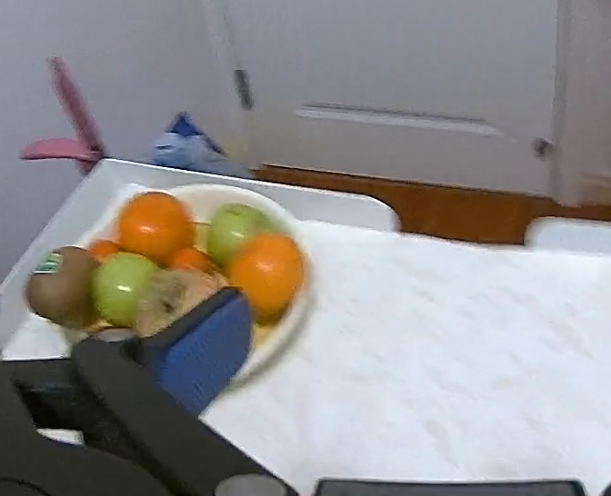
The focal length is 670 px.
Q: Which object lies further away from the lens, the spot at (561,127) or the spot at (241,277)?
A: the spot at (561,127)
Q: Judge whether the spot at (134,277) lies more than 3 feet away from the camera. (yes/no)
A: no
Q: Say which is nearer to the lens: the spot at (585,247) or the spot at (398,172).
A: the spot at (585,247)
